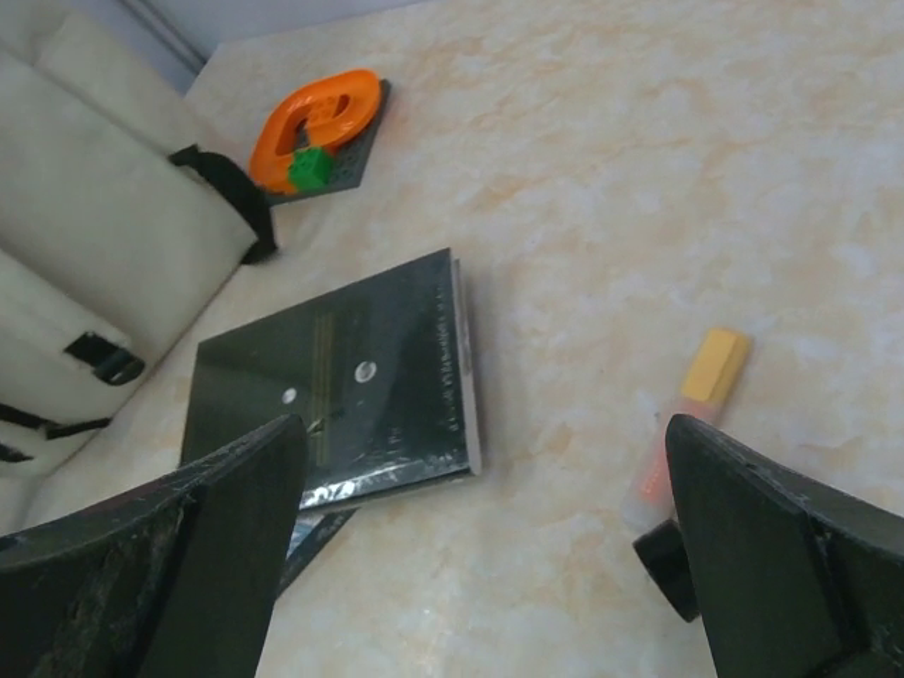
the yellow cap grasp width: 0.9 inches
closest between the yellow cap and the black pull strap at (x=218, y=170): the yellow cap
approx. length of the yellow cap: 1.6 inches
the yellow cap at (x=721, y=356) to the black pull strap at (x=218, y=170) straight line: 17.0 inches
